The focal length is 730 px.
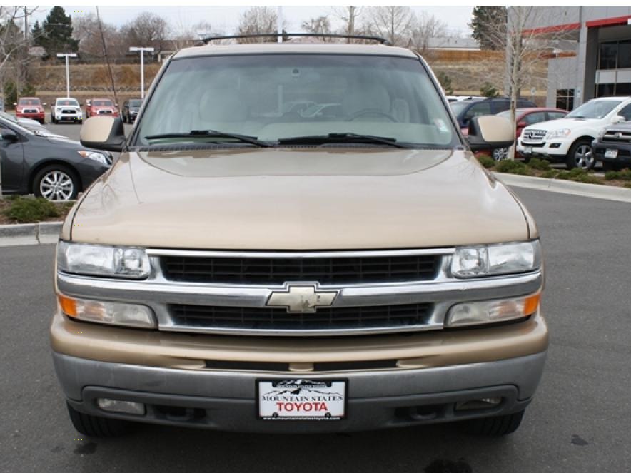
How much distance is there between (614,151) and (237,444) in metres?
13.5

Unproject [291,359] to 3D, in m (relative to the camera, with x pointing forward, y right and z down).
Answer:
(2.64, -0.09, 0.45)

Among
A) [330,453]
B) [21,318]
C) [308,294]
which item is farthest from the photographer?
[21,318]

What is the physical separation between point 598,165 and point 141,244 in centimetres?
1616

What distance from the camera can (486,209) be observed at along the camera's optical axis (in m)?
2.99

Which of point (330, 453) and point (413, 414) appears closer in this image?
point (413, 414)

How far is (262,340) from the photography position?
2.75m

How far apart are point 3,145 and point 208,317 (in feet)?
29.1

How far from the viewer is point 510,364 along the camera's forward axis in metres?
2.78

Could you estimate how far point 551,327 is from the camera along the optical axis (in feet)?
17.4

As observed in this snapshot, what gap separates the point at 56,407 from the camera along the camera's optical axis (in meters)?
3.85

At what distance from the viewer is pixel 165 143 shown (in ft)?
13.0

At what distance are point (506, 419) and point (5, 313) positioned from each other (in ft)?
12.9

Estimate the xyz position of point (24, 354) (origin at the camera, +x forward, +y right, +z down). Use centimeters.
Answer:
(464, -188, 76)

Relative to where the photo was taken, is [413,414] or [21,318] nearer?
[413,414]

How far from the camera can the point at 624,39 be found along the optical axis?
40706 millimetres

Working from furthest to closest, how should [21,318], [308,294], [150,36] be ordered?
[150,36] > [21,318] > [308,294]

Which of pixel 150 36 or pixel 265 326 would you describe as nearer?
pixel 265 326

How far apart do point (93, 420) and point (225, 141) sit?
1.57m

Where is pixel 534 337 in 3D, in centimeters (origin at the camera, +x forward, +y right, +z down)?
(287, 86, 40)

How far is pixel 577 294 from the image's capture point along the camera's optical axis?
6.20 metres

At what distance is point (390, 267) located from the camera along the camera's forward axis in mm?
2741

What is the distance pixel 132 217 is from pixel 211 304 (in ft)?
1.61
